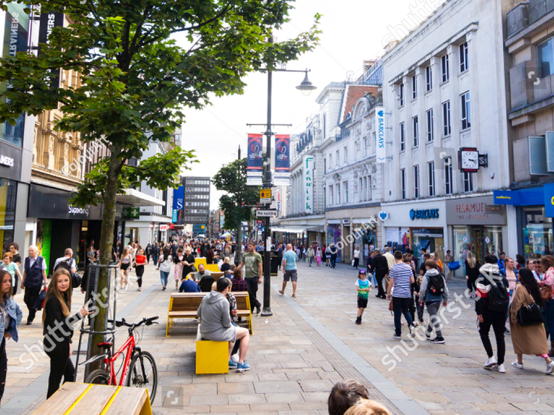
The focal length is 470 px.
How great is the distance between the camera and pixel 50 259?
23.0 metres

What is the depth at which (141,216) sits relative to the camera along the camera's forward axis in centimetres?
3399

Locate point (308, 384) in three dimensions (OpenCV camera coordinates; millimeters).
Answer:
(460, 2591, 7175)

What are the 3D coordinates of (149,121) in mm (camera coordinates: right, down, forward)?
(-1726, -1168, 6280)

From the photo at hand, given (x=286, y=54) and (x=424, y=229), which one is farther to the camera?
(x=424, y=229)

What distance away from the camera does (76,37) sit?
6486 millimetres

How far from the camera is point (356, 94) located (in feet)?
168

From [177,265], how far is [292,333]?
34.0 ft

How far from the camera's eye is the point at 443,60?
28.8 metres

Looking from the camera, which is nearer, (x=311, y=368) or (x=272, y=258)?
(x=311, y=368)

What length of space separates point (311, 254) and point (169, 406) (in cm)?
3876

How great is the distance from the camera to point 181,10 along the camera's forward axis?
6.44m

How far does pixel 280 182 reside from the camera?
15.8m

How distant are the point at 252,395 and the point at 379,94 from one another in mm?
39280

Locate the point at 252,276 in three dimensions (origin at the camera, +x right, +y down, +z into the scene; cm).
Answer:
(-73, 198, 1374)

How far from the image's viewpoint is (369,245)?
39.5m

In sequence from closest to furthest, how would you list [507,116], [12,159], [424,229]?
[12,159], [507,116], [424,229]

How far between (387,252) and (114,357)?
45.8 ft

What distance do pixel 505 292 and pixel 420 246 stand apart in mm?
23801

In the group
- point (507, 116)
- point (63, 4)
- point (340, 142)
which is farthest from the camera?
point (340, 142)

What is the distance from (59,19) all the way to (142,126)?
13.3m

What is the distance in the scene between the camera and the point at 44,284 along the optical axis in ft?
36.1

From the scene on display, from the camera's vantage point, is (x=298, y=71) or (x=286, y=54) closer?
(x=286, y=54)
